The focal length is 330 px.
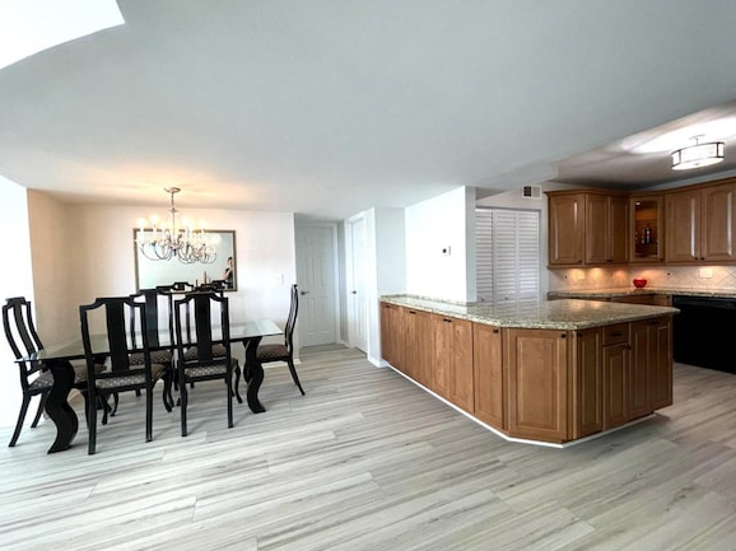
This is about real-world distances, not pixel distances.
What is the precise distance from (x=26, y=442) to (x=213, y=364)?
147 centimetres

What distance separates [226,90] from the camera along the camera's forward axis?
1524mm

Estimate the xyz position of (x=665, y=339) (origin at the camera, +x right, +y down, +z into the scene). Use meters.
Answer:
(2.39, 0.51, 2.55)

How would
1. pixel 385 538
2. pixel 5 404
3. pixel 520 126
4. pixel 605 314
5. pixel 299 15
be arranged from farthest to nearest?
pixel 5 404 → pixel 605 314 → pixel 520 126 → pixel 385 538 → pixel 299 15

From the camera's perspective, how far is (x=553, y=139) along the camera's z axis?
7.12 feet

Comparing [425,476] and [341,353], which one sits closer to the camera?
[425,476]

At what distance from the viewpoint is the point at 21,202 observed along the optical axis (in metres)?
3.11

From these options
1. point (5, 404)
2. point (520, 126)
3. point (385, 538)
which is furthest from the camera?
point (5, 404)

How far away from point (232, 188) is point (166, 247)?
0.91 m

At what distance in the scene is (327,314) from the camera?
5.91 m

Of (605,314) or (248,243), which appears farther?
(248,243)

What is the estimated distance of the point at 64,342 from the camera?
330cm

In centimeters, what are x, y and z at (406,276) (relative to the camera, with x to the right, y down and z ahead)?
(56, 2, 461)

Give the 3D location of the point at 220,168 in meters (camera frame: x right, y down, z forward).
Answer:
(-1.16, -0.85, 2.69)

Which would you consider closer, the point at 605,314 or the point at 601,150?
the point at 605,314

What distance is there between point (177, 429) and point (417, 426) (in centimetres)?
201

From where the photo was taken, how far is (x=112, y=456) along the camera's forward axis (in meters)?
2.45

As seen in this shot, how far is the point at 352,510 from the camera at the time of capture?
5.83 feet

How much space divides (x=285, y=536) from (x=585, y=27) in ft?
8.17

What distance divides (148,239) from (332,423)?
8.05ft

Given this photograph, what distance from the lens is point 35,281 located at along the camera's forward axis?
3.17 metres

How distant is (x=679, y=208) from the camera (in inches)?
168

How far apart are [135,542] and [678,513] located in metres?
2.73
